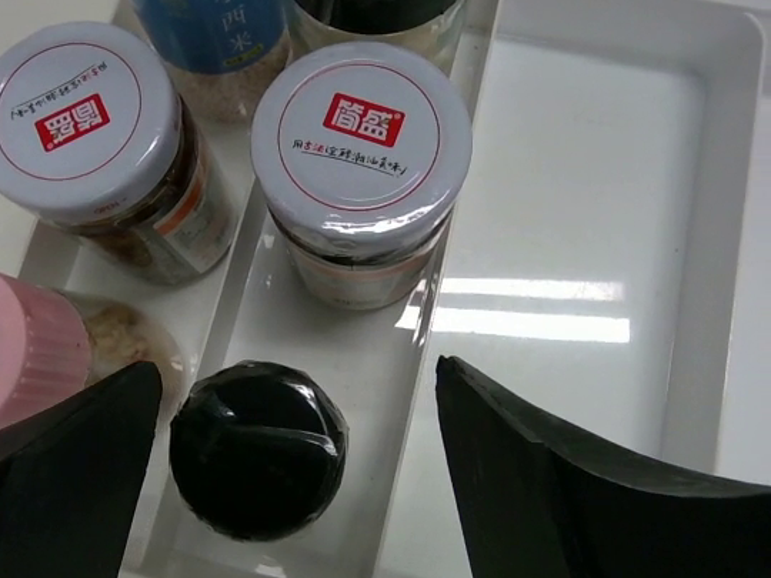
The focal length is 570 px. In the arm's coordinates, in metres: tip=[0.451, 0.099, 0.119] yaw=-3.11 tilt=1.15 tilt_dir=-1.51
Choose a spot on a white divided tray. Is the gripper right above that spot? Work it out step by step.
White divided tray: at (586, 283)
Where the gripper would land: (297, 371)
Offset right in the image ≈ 0.114 m
Offset up in the image ≈ 0.048 m
Image right, in the arm's axes = (cos(yaw), sin(yaw)) = (cos(-3.11), sin(-3.11)) = (-1.000, -0.032)
Image up, in the arm's axes = (-sin(yaw), cos(yaw)) = (0.032, -1.000)
Move = offset right × image right + offset up × image up = 0.114 × (-1.000, -0.032) + 0.048 × (0.032, -1.000) = (-0.112, -0.052) m
New position = tip + move = (0.451, 0.099) + (-0.112, -0.052) = (0.339, 0.047) m
Length of the move = √((-0.112)² + (-0.052)²) = 0.123 m
Lined up (within 0.02 m)? 0.123 ≥ 0.02, so no
